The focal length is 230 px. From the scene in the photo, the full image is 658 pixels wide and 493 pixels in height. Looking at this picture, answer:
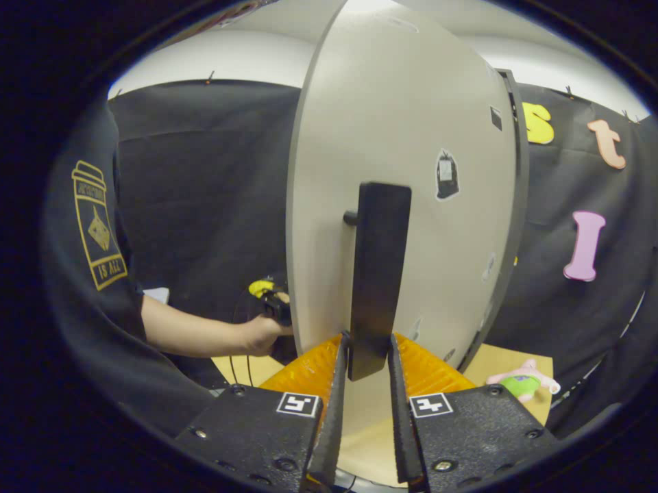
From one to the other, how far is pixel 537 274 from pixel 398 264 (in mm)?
811

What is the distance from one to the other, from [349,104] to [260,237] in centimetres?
86.6

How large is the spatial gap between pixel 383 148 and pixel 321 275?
101mm

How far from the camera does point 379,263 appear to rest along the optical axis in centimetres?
11.5

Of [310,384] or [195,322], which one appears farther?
[195,322]

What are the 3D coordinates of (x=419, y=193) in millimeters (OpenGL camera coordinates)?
(66, 46, -151)

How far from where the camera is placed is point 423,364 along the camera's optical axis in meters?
0.09

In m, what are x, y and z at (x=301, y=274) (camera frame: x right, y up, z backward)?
(-0.016, -0.018, -0.124)

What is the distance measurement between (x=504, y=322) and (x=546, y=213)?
51.3 centimetres

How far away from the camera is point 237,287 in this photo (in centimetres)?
96.0

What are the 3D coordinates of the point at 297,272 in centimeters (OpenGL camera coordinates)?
(-1.8, -1.7, -12.2)

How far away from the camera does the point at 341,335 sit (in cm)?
14.0

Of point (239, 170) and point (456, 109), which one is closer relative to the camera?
point (456, 109)

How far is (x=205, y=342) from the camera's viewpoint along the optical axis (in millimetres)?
296

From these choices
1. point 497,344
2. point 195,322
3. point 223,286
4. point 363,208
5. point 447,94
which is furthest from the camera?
point 223,286

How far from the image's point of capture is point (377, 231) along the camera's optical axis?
0.363 ft

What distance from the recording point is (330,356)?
0.12 meters

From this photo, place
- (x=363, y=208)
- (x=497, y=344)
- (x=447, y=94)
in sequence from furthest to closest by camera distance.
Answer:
(x=497, y=344)
(x=447, y=94)
(x=363, y=208)

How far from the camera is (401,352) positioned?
11.1 centimetres

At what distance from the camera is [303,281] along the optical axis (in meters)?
0.12

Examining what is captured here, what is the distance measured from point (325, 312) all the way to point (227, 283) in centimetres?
98.0

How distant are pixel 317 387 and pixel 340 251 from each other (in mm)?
87

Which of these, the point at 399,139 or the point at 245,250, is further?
the point at 245,250
